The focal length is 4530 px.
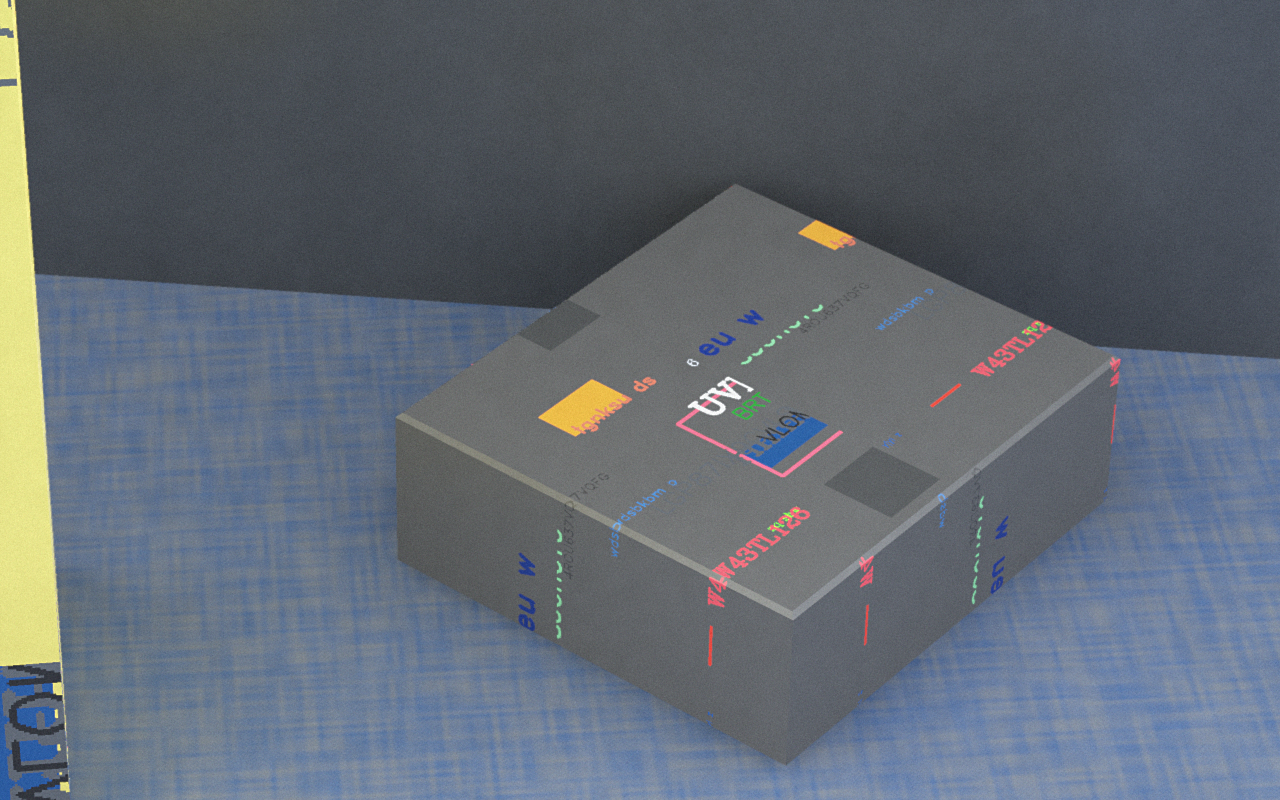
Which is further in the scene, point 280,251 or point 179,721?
point 280,251

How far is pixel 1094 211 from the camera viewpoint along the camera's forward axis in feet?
2.47

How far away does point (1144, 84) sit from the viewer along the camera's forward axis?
0.74m

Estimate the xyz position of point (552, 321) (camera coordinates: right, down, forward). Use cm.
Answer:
(-1.4, -1.2, 72.0)

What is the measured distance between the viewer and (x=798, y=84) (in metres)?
0.74

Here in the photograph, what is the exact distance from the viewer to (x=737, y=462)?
691 millimetres

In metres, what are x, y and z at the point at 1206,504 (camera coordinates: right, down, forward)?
(0.092, 0.017, 0.734)

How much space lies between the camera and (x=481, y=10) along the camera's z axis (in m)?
0.74

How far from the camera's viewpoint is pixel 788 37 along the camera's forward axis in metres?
0.74

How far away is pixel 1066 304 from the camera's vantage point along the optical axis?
0.76m

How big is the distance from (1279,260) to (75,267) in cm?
20.5

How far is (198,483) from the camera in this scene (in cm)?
73.3

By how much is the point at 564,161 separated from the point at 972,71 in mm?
70

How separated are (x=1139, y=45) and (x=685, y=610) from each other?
129mm

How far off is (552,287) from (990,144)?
0.263ft

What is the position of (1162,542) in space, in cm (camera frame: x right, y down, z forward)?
(8.4, 2.3, 72.5)

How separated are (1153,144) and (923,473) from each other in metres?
0.09

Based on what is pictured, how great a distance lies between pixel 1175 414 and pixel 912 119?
0.07m

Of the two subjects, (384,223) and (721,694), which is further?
(384,223)

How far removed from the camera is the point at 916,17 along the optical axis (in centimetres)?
73.4

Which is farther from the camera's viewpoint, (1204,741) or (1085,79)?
(1085,79)
